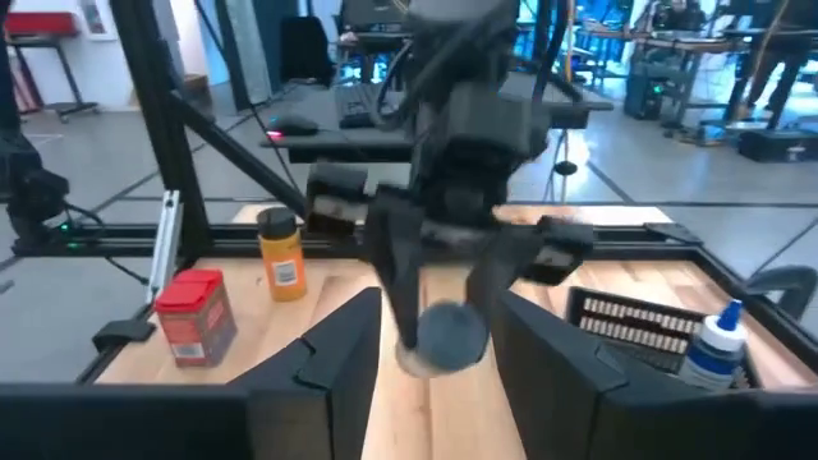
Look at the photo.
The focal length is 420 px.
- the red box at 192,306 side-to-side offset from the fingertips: left 0.214 m
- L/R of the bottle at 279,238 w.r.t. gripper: left
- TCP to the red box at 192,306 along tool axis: 0.246 m
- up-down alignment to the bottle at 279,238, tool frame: down 0.120 m
